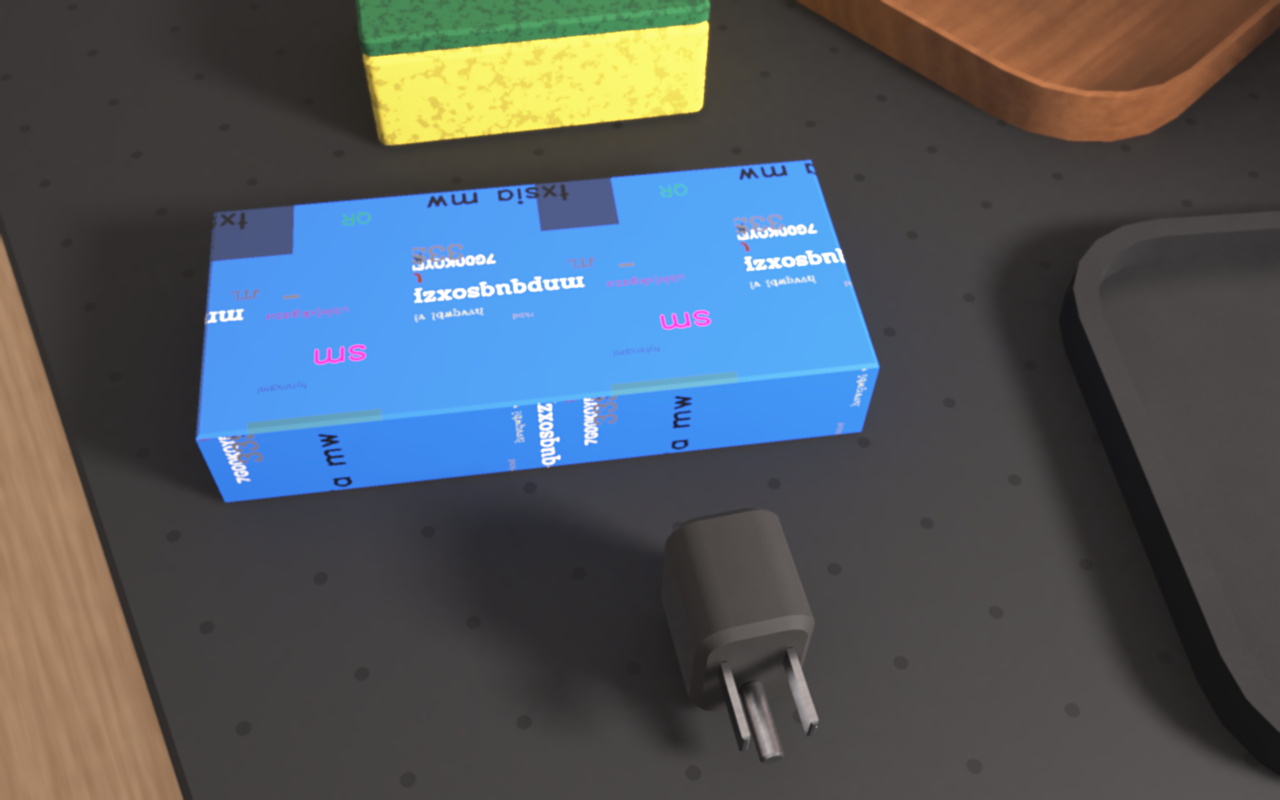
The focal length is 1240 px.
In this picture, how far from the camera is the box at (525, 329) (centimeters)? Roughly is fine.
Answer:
27 centimeters
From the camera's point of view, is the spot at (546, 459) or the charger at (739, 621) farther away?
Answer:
The spot at (546, 459)
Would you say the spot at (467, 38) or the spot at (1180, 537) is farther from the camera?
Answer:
The spot at (467, 38)
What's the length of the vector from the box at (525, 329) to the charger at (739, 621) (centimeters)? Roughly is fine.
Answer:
9 centimeters
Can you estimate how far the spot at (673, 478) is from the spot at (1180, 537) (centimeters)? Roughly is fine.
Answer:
11 centimeters
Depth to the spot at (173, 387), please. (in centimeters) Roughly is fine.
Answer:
29 centimeters
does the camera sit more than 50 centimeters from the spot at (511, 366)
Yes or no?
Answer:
No
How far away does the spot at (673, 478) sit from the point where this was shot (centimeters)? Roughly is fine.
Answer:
28 centimeters
